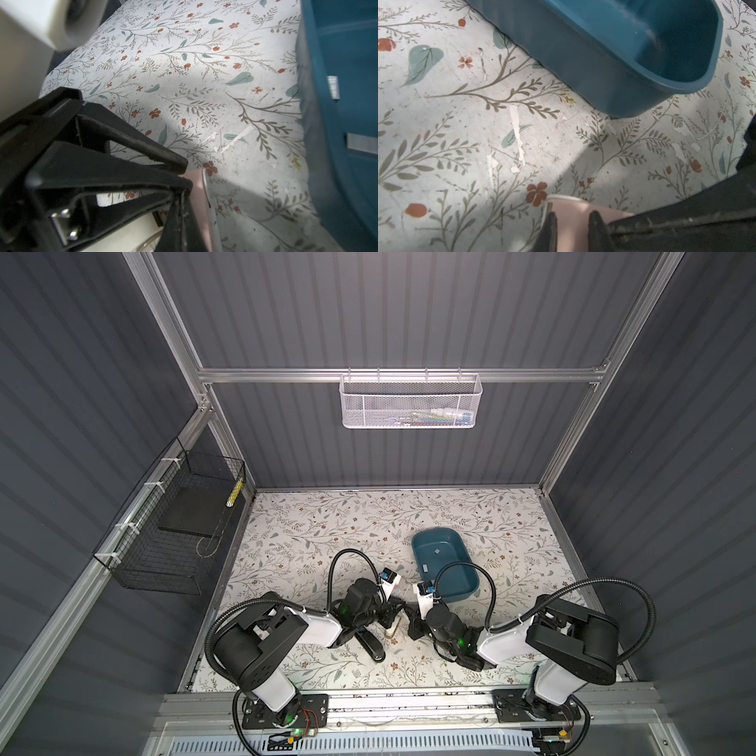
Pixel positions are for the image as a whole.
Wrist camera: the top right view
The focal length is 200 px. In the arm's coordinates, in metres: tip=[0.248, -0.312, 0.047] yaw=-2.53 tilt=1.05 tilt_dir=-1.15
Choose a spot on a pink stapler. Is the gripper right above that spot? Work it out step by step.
Pink stapler: at (571, 235)
Going straight down, the gripper lands at: (568, 225)
Gap right in the image ≈ 0.002 m
Gap up in the image ≈ -0.004 m
Image right, in the arm's axes = (cos(yaw), sin(yaw)) = (cos(-2.53), sin(-2.53)) = (-0.819, -0.574)
Image up, in the arm's axes = (-sin(yaw), cos(yaw)) = (0.574, -0.819)
Move = gap right * image right + gap up * image up = 0.002 * (-0.819, -0.574) + (-0.004) * (0.574, -0.819) = (-0.004, 0.002) m
New position = tip + move = (0.248, -0.312) + (-0.004, 0.002) = (0.244, -0.310) m
Distance to move = sqrt((-0.004)^2 + 0.002^2) = 0.004 m
Lined up (within 0.02 m)? 0.004 < 0.02, so yes
